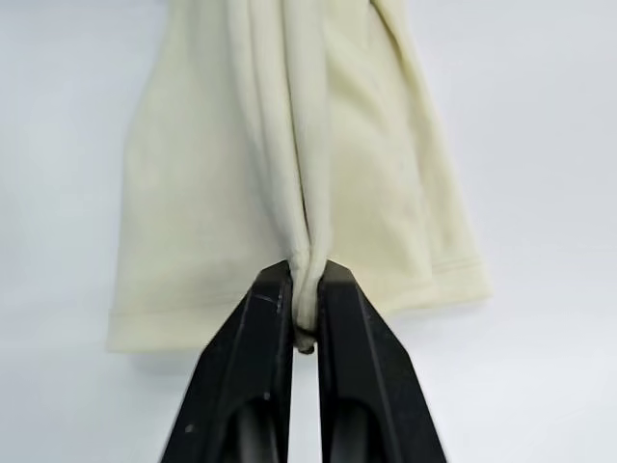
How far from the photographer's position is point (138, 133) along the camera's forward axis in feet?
0.54

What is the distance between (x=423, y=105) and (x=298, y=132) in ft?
0.30

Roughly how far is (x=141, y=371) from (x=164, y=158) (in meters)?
0.11

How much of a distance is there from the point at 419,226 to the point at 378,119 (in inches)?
2.06

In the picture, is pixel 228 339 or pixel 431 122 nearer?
pixel 228 339

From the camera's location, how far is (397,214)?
0.13m

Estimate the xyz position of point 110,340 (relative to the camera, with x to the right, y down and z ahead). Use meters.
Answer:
(-0.098, 0.046, 0.145)

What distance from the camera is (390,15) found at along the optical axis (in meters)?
0.15

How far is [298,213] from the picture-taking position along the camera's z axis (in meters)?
0.09

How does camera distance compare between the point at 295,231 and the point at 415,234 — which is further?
the point at 415,234

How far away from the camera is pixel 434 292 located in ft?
0.44

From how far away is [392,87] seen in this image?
143 mm

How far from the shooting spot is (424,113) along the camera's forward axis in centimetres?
14.6

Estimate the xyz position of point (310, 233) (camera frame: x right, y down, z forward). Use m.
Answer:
(0.001, -0.004, 0.083)

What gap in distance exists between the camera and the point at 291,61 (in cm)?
9.2

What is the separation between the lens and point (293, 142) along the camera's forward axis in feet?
0.29

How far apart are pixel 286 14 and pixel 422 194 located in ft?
0.30

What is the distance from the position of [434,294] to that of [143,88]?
200 millimetres

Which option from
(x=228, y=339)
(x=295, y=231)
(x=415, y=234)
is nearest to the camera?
(x=228, y=339)

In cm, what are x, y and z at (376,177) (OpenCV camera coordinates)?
(3.0, -3.1, 12.7)

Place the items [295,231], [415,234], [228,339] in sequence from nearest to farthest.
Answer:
[228,339]
[295,231]
[415,234]

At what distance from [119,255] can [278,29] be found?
0.13 metres

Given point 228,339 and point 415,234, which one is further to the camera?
point 415,234
